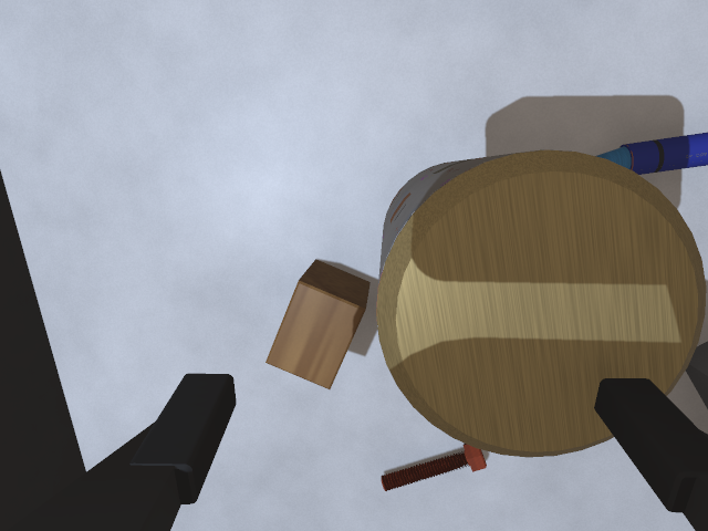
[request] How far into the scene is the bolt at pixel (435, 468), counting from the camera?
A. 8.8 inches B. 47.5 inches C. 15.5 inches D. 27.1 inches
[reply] A. 8.8 inches
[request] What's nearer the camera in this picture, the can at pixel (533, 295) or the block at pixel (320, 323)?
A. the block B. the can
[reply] B. the can
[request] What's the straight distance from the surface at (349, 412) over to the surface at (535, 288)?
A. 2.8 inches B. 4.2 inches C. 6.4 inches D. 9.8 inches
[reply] C. 6.4 inches
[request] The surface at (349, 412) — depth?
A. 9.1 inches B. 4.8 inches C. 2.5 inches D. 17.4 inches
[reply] A. 9.1 inches
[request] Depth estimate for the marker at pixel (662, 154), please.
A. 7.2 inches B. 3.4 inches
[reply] A. 7.2 inches
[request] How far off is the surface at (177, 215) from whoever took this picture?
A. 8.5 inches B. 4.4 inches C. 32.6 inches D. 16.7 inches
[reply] A. 8.5 inches
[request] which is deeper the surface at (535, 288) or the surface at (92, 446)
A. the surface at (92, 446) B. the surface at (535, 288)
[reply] A. the surface at (92, 446)
